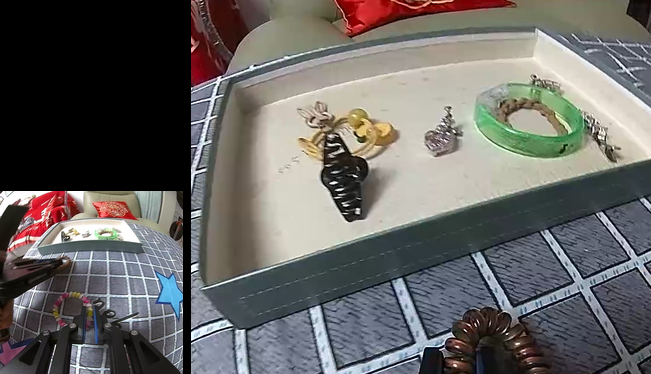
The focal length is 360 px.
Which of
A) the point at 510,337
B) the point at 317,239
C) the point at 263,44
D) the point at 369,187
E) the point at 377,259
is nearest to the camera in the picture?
the point at 510,337

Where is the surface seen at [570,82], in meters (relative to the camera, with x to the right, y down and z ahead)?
(0.132, -0.101, 0.304)

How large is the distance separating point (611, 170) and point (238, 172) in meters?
0.22

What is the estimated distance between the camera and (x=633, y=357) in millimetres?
122

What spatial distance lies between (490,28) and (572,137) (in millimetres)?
168

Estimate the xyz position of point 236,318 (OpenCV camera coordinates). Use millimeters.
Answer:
(-81, 52, 133)

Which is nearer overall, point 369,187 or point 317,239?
point 317,239

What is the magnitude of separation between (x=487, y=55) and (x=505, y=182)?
7.27 inches

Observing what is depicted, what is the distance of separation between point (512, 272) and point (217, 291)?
0.13 m

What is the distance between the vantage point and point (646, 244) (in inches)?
6.60

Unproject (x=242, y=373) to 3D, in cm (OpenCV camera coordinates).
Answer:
(-7.9, 7.3, 12.5)

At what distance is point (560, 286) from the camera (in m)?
0.15

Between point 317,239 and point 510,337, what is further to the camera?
point 317,239

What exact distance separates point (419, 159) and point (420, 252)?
78mm

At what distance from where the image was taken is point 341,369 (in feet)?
0.41

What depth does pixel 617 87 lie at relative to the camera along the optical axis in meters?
0.26

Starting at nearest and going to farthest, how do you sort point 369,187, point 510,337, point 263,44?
point 510,337 < point 369,187 < point 263,44

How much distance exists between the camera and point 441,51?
31.6 cm

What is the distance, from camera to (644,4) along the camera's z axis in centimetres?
130.5

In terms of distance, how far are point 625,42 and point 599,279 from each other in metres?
0.44

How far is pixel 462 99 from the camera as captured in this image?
27.0cm

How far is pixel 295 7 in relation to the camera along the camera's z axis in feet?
3.02

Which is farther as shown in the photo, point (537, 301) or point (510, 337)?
point (537, 301)
